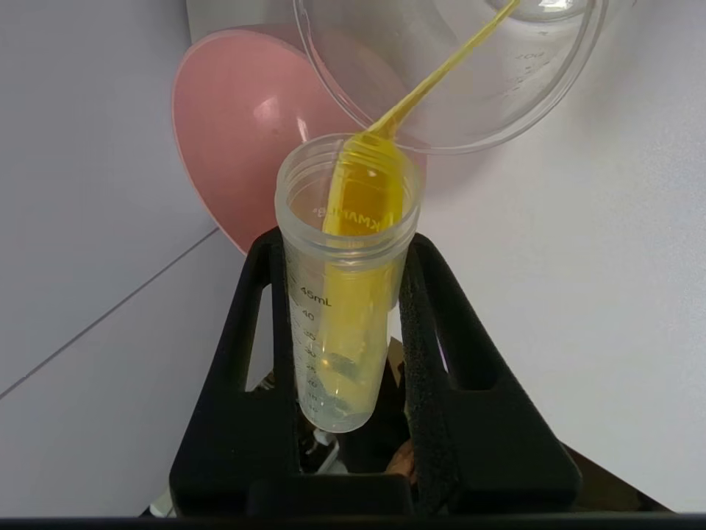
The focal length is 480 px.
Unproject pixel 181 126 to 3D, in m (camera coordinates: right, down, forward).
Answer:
(-0.099, -0.079, 0.263)

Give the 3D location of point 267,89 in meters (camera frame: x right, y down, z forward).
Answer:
(-0.051, -0.103, 0.275)

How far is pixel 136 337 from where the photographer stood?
0.431 m

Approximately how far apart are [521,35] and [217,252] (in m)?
0.352

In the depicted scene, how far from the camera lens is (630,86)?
0.676 ft

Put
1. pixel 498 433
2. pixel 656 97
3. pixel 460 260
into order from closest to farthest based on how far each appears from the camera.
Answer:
pixel 498 433, pixel 656 97, pixel 460 260

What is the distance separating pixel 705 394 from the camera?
27.5 cm

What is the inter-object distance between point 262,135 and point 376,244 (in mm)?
217

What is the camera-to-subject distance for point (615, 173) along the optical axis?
23.1cm

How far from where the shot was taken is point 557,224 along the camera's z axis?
0.862 feet

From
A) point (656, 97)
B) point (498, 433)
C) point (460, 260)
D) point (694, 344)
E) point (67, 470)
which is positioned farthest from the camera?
point (67, 470)

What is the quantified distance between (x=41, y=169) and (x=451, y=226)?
0.832 ft

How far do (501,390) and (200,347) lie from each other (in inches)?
20.59

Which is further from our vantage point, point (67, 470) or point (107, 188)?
point (67, 470)

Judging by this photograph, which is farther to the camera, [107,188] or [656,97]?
[107,188]

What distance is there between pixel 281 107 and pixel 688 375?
27.3 cm

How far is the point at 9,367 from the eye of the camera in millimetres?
313

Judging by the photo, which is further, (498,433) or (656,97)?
(656,97)

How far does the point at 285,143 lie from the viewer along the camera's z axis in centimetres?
30.3

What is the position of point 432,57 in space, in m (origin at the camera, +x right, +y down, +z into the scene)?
(0.040, -0.106, 0.246)

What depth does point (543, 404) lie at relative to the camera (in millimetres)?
355

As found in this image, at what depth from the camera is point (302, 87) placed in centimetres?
27.7

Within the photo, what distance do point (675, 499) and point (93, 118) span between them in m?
0.452
